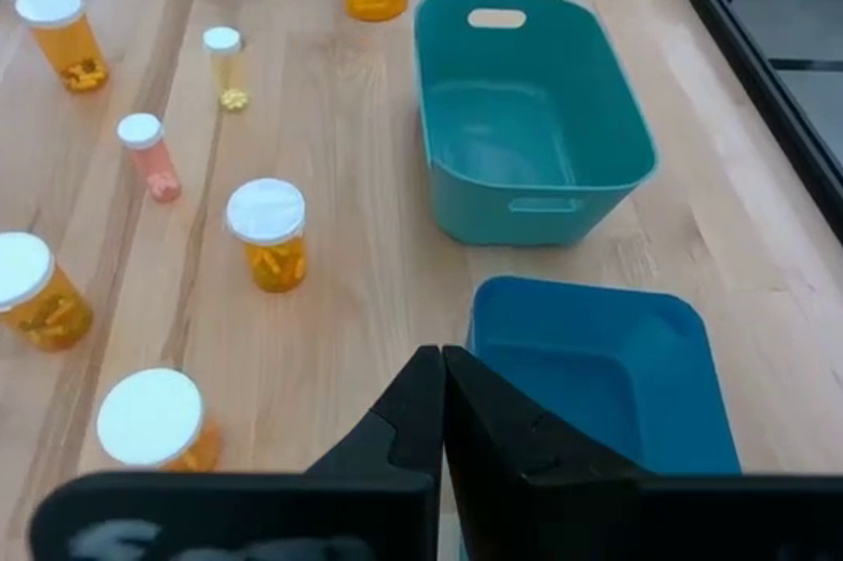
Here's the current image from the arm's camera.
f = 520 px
> Which of the teal bin at (x=539, y=147) and the blue bin at (x=596, y=348) has the smaller distance to the fingertips?
The blue bin.
> how far r the fingers from the white cap at (x=5, y=266)
Round it. Say it as you would aloud.
Twenty-six centimetres.
